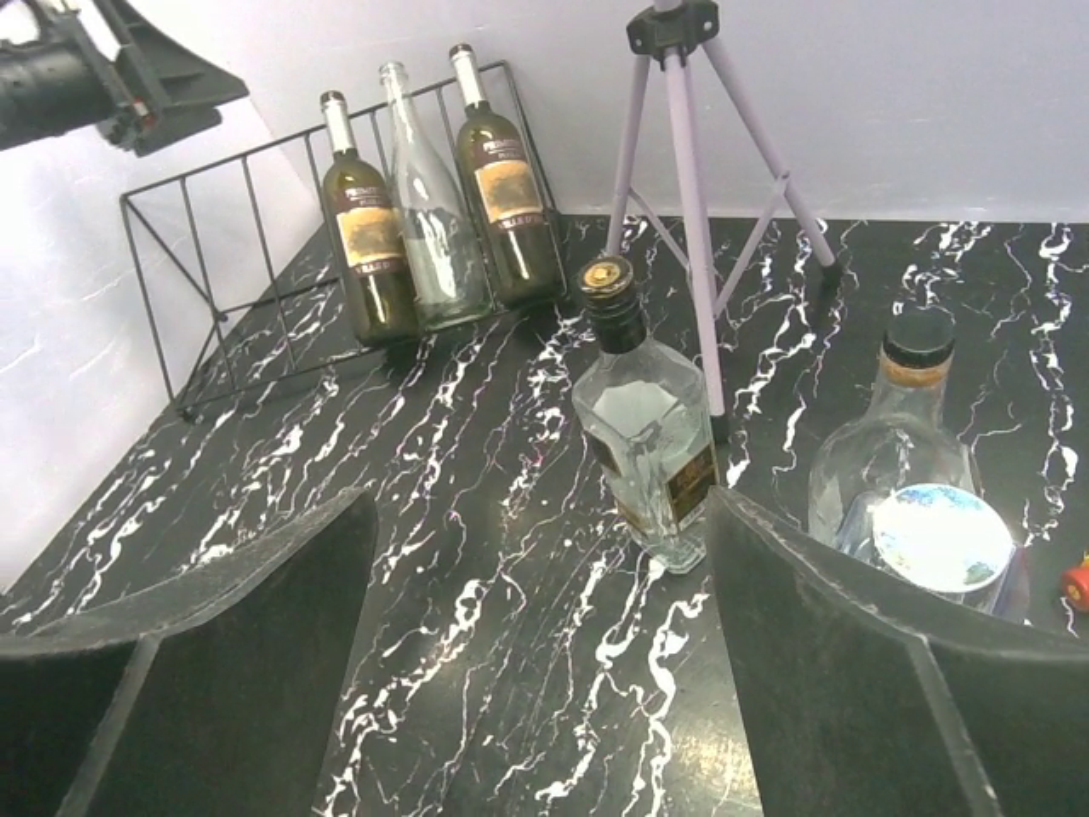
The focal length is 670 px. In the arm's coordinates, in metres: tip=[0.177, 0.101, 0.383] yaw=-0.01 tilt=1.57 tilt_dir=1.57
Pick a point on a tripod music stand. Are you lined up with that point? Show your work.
Tripod music stand: pixel (671, 29)
Spot straight below the gripper: (710, 813)
Error right in the picture ≈ 0.067 m (measured in the arm's xy plane; from this camera angle, the point appears left of the landing spot)
Error up in the picture ≈ 0.400 m
Picture right, in the arm's axes = (cos(yaw), sin(yaw)) = (cos(-0.01), sin(-0.01)) = (1.000, -0.010)
Picture up, in the arm's axes = (-sin(yaw), cos(yaw)) = (0.010, 1.000)
Move = error right * picture right + error up * picture up = 0.067 * (1.000, -0.010) + 0.400 * (0.010, 1.000) = (0.071, 0.399) m
Target = tip + move = (0.177, 0.101) + (0.071, 0.399) = (0.248, 0.500) m
Length of the move = sqrt(0.071^2 + 0.399^2) = 0.405 m
Lined up (within 0.02 m)? 0.405 >= 0.02, so no
